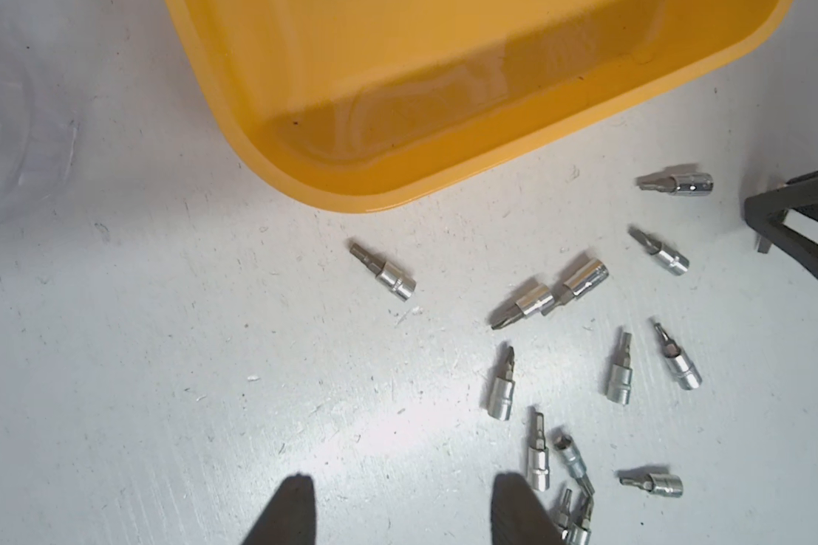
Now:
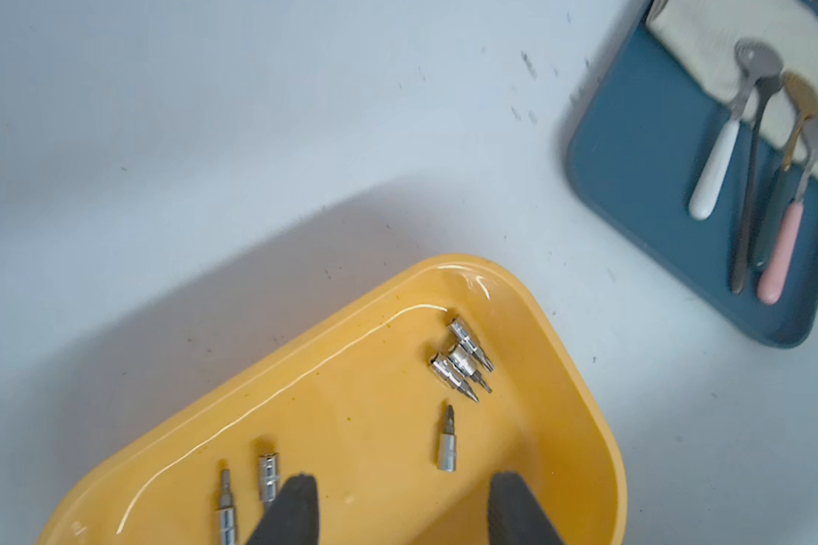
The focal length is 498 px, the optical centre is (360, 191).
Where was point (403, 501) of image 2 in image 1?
out of view
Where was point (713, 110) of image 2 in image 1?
out of view
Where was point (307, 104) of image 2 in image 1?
out of view
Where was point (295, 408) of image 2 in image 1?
out of view
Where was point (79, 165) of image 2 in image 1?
out of view
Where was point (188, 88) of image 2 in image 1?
out of view
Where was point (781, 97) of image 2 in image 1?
out of view
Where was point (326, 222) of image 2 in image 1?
out of view
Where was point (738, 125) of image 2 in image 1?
out of view
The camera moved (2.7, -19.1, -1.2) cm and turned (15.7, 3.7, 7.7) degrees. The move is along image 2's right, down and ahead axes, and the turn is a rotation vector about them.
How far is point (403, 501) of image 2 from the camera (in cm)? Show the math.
Same point in image 1: out of view, so can't triangulate
Depth by eye ~ 27.7 cm
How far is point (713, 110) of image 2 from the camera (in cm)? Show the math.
Same point in image 1: out of view, so can't triangulate
Depth by eye ~ 41.5 cm
